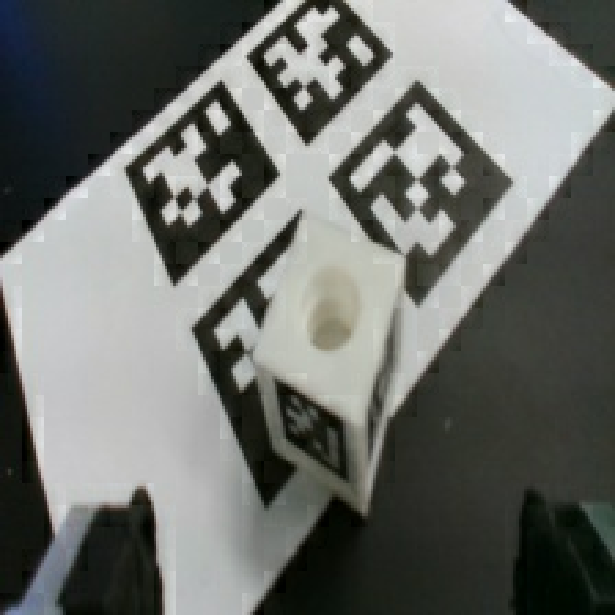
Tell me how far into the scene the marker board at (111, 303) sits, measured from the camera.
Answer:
0.161 m
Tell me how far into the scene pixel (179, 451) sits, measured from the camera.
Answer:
0.136 m
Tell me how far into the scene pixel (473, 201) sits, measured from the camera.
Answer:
0.158 m
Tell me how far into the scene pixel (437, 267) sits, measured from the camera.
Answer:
0.149 m
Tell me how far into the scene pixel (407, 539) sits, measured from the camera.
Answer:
0.119 m
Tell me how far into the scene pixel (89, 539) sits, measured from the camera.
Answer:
0.074 m
